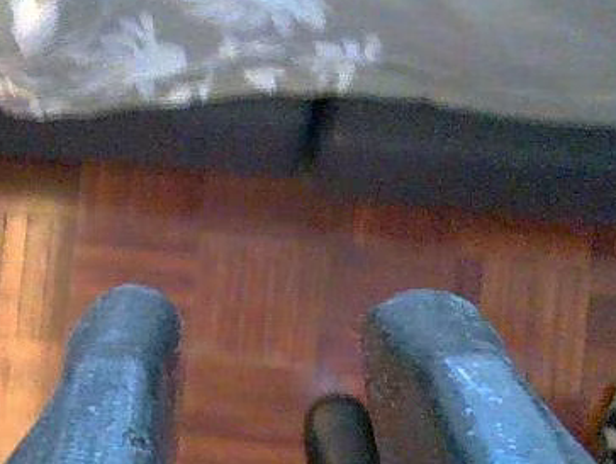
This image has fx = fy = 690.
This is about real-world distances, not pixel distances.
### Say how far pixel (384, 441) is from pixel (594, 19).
30.8 cm

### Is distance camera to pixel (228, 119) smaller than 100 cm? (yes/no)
yes

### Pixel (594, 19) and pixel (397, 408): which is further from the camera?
pixel (594, 19)

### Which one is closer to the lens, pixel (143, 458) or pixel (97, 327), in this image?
pixel (143, 458)

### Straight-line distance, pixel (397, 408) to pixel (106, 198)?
70.2 cm

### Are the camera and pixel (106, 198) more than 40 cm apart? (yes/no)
yes

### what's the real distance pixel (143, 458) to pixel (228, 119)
45.7 cm

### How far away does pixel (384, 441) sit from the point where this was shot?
9.8 cm

